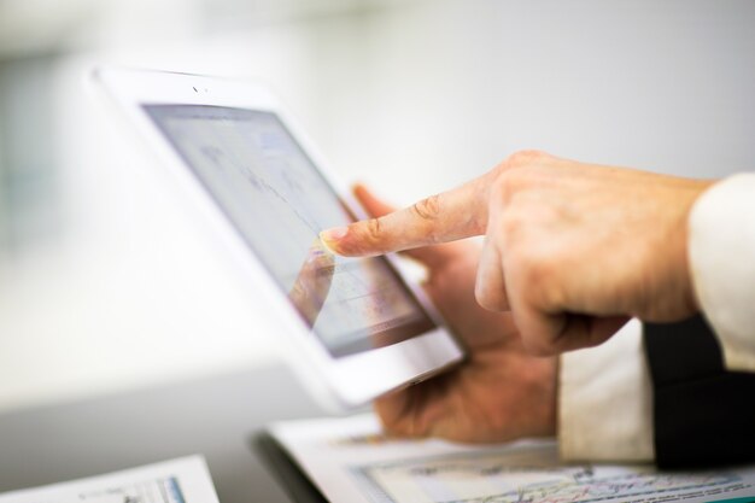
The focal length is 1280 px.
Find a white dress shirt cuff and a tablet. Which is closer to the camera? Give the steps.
White dress shirt cuff: pixel (607, 401), depth ~ 64.1 cm
Tablet: pixel (282, 232), depth ~ 57.1 cm
Comparison: 57.1 < 64.1
Closer to the camera: tablet
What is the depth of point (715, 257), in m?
0.479
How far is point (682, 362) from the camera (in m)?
0.608
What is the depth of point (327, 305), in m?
0.568
